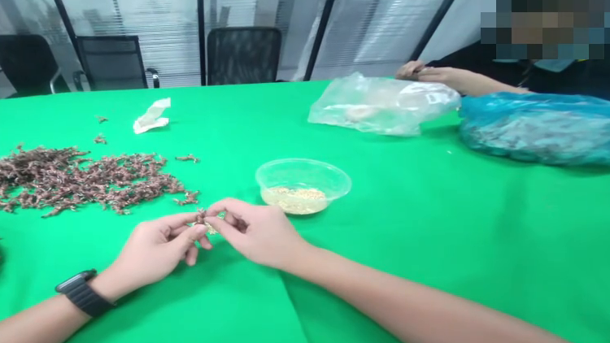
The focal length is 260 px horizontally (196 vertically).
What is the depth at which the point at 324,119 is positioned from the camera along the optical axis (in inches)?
30.97

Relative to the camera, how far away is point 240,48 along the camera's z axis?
1537 mm

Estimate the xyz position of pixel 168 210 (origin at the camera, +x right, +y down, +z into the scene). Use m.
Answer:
(-0.209, 0.078, 0.369)

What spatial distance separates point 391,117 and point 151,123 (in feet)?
1.957

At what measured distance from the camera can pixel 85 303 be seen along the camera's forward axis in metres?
0.162

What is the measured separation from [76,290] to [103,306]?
38mm

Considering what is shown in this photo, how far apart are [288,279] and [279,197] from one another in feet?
0.625

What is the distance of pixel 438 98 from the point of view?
735 mm

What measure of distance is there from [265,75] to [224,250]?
1.624 metres

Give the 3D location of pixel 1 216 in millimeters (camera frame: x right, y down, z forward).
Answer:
(-469, 81, 265)

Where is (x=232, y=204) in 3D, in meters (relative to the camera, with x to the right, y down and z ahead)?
(-0.075, 0.047, 0.280)

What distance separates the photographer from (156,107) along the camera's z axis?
64.4 cm

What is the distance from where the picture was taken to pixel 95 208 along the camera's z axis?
33.4cm

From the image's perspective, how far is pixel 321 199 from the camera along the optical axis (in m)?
0.461

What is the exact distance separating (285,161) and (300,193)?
0.081 meters

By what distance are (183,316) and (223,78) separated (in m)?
1.691

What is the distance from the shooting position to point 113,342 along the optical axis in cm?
16.9

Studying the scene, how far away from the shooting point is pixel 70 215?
30.7cm
